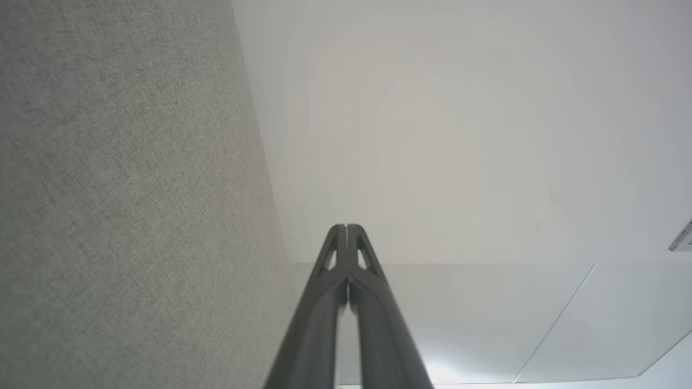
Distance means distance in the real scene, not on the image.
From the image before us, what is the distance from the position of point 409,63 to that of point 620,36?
338 millimetres

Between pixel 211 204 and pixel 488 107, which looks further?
pixel 488 107

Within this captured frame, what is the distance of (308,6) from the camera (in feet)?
1.45

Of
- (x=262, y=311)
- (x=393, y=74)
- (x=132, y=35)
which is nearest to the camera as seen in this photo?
(x=132, y=35)

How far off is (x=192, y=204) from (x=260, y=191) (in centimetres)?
15.7

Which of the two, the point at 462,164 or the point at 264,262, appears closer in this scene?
the point at 264,262

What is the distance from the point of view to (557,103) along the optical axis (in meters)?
0.48

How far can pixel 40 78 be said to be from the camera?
117mm

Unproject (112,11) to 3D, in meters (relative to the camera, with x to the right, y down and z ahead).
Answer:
(-0.133, -0.104, 0.152)

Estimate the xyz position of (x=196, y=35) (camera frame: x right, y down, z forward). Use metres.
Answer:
(-0.127, -0.136, 0.235)

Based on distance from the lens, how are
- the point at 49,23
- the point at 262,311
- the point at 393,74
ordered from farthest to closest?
1. the point at 393,74
2. the point at 262,311
3. the point at 49,23

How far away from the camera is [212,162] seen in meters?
0.26

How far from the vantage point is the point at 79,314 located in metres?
0.14

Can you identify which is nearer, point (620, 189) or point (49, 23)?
point (49, 23)

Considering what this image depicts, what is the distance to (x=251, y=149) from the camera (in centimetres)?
35.5

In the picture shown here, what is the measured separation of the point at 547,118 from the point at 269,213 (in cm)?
51.9

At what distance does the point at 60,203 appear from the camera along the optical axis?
12.8cm

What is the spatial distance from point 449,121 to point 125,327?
52.9cm

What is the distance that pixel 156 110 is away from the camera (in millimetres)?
188

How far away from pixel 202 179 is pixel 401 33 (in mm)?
393

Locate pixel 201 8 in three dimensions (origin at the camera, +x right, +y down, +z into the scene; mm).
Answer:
(-129, -167, 244)

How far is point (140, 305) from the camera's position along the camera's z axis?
6.95 inches

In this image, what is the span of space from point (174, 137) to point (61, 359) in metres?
0.14
